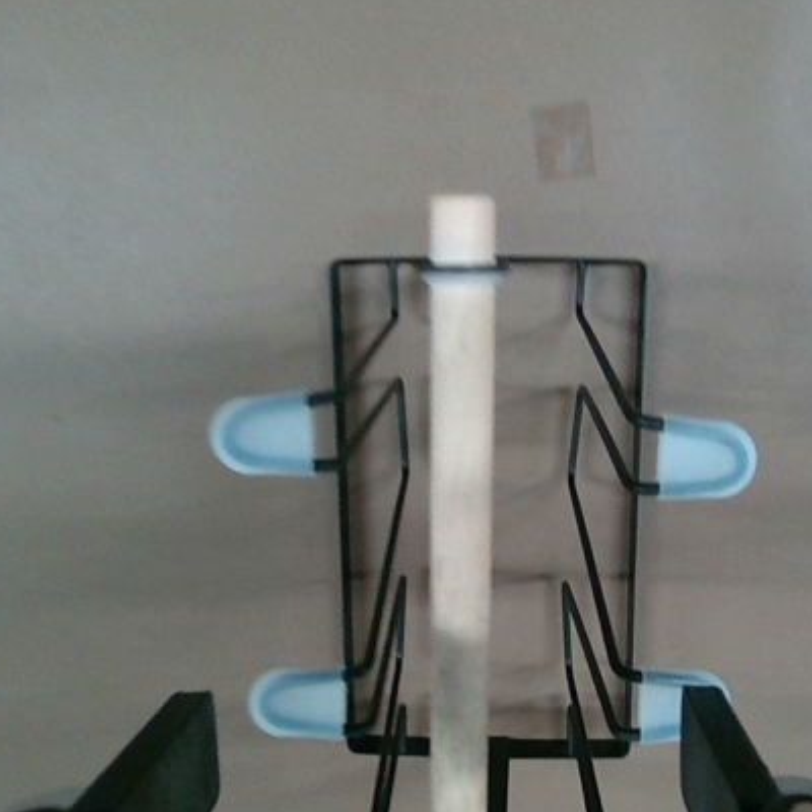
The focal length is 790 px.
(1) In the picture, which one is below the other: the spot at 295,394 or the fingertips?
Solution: The fingertips.
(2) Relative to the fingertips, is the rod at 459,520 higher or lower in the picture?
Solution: Higher.
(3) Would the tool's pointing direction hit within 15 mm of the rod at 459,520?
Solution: No
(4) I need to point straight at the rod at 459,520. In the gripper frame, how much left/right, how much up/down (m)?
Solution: Right: 0.001 m; up: 0.037 m.
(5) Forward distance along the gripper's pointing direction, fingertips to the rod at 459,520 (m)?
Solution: About 0.010 m.
